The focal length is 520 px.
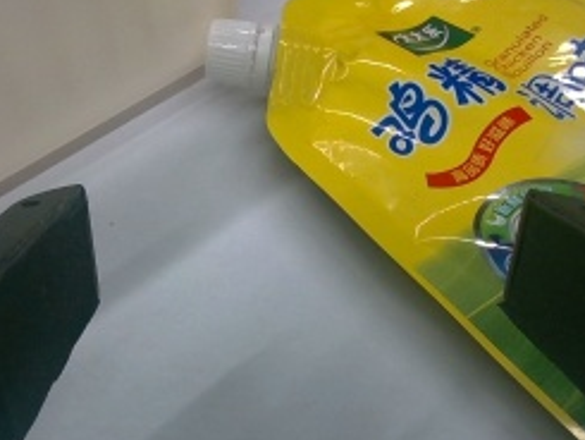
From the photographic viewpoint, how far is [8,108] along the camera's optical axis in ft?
0.464

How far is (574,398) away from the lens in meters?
0.113

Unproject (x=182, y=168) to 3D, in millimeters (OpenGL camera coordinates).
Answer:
(-36, 17, -168)

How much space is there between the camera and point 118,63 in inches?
6.34

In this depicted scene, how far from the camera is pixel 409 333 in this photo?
0.135 m

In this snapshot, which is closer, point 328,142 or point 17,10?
point 17,10

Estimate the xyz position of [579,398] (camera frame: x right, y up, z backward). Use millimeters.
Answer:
(62, -39, -113)

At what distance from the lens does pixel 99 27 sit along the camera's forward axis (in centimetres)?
14.8

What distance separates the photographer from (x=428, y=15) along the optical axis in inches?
7.80

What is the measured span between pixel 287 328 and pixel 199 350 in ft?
0.077

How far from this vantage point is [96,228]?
0.501ft

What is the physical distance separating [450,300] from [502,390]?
0.085 feet

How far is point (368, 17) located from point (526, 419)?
14.4 centimetres

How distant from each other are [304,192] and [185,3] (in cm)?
7.2

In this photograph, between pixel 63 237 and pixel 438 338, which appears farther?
pixel 438 338

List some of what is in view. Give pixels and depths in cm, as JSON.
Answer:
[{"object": "pouch", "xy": [528, 120], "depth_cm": 15.6}]

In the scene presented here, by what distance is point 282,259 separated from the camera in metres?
0.148

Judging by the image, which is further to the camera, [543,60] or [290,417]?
[543,60]
